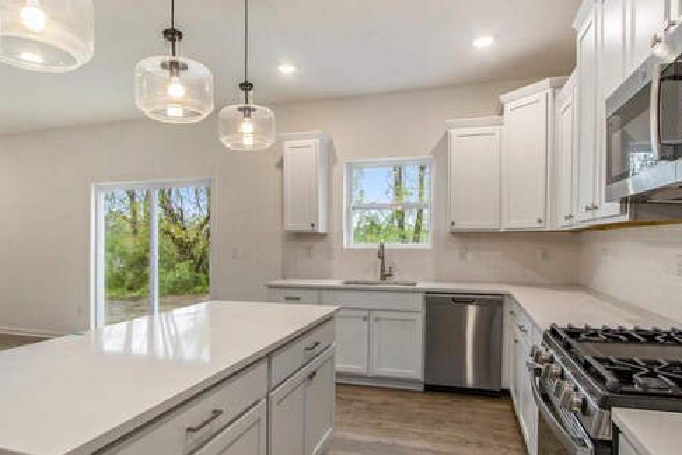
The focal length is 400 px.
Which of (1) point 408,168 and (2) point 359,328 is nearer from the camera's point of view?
(2) point 359,328

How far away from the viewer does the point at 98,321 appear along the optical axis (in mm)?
5191

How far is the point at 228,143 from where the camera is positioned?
101 inches

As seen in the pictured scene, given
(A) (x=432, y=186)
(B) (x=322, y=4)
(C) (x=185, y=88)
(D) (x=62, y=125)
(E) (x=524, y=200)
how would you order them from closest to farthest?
1. (C) (x=185, y=88)
2. (B) (x=322, y=4)
3. (E) (x=524, y=200)
4. (A) (x=432, y=186)
5. (D) (x=62, y=125)

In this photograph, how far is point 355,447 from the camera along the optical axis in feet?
7.90

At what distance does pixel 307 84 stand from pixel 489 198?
203 centimetres

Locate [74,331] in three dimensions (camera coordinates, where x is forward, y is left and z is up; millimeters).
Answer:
(5191, 3587, -1404)

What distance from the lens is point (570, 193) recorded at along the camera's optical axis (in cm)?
263

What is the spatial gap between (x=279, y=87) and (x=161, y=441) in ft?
11.9

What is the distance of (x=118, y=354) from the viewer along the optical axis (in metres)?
1.32

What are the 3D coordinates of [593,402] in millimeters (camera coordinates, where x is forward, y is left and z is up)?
(997, -642, -448)

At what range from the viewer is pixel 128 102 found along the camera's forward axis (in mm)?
4489

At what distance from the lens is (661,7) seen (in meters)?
1.41

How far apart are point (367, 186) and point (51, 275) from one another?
4526 mm

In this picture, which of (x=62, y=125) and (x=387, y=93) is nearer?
(x=387, y=93)

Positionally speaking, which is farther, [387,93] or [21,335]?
[21,335]

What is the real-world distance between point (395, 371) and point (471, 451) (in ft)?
3.48

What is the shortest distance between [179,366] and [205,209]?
388 centimetres

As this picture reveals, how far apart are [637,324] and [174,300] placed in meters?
4.70

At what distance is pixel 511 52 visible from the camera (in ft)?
10.9

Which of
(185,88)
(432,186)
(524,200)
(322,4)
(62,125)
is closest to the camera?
(185,88)

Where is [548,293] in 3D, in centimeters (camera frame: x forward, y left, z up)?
(298, -156, -50)

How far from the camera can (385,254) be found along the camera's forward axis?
4.10m
